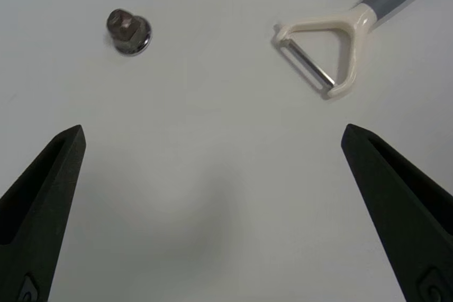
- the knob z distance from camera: 27 centimetres.
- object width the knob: 4 centimetres.
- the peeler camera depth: 25 centimetres.
